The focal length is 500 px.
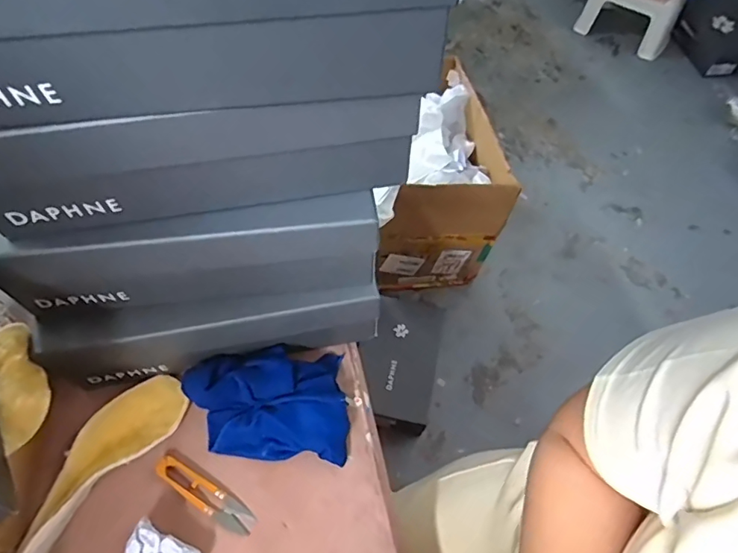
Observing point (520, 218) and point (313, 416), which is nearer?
point (313, 416)

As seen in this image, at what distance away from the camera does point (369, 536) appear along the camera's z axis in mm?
431

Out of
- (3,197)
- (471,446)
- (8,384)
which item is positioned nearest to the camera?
(3,197)

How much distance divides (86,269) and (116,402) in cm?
15.9

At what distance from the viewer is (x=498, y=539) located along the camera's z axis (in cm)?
48.7

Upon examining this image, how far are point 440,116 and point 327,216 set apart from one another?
86.4 centimetres

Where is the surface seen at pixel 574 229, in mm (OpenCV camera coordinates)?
(590, -136, 1439)

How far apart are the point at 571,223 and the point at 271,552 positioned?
4.234 feet

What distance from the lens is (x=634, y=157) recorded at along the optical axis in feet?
5.379

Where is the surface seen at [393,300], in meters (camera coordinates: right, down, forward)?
(0.058, 0.058, 1.189)

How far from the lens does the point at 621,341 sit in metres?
1.268

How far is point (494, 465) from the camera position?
0.543m

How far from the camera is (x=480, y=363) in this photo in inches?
47.82

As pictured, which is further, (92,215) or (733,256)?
(733,256)

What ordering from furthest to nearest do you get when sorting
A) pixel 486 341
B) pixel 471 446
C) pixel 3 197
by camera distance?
pixel 486 341
pixel 471 446
pixel 3 197

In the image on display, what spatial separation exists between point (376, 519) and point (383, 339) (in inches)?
28.15

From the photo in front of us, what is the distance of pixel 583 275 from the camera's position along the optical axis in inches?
54.19

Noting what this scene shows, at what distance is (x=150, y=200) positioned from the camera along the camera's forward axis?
35.3cm

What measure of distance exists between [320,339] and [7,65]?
0.329 metres

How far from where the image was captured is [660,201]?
5.015ft

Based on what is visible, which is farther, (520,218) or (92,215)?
(520,218)

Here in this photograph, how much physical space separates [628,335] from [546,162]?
1.993 ft

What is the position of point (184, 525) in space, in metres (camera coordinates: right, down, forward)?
(-0.159, 0.216, 0.433)
